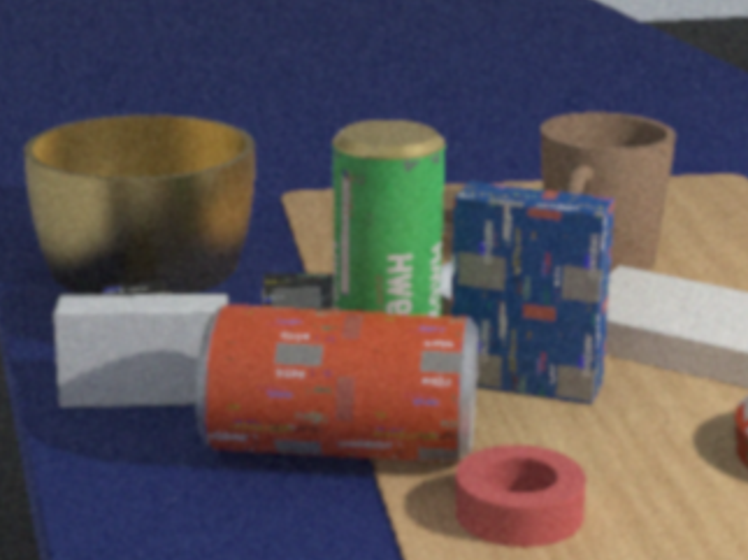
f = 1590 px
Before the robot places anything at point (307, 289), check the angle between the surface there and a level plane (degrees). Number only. 0
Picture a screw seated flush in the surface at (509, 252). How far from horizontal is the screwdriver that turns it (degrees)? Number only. 0
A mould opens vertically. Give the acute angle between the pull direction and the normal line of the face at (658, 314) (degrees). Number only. 0
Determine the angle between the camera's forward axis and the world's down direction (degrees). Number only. 68
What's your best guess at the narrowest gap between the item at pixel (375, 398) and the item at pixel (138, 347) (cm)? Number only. 1
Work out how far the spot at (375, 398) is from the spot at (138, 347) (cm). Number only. 14
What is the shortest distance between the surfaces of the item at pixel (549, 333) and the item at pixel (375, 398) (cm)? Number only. 4
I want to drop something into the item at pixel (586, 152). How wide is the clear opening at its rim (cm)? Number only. 7
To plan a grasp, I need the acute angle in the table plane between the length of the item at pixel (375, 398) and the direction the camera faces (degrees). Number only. 84
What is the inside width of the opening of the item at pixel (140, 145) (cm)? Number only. 12
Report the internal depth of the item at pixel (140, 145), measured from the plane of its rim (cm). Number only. 7
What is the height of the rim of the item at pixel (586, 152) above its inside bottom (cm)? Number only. 8
